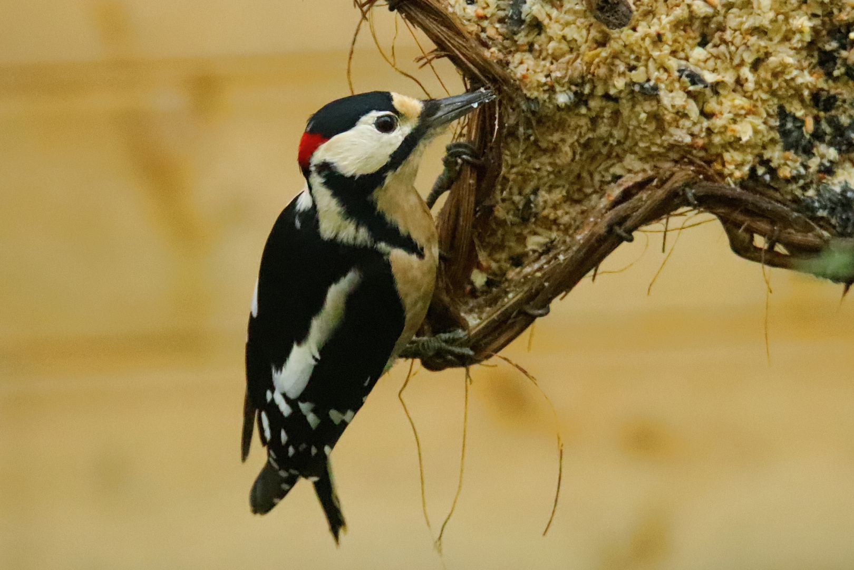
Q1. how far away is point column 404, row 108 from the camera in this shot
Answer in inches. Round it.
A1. 15 inches

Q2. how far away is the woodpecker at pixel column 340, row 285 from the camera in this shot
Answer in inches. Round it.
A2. 17 inches

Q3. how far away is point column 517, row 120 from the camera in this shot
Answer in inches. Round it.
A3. 16 inches

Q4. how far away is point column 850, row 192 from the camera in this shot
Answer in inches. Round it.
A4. 16 inches

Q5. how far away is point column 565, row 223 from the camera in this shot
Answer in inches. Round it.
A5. 16 inches

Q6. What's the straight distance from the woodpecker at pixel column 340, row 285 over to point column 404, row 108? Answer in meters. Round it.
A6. 0.07 meters

